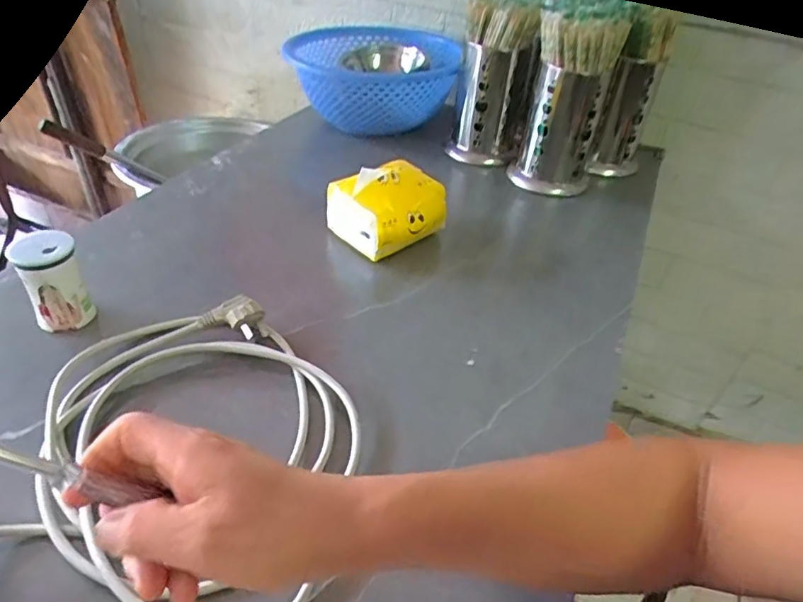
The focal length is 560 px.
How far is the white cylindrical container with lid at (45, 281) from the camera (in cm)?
49.4
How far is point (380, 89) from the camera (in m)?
0.861
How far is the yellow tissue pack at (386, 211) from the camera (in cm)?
64.4
